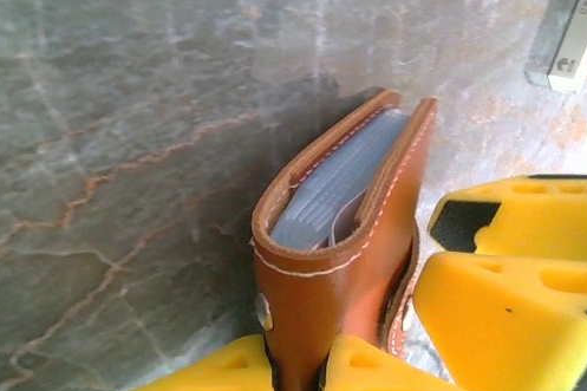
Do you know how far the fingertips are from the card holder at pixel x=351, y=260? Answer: Around 34 millimeters.
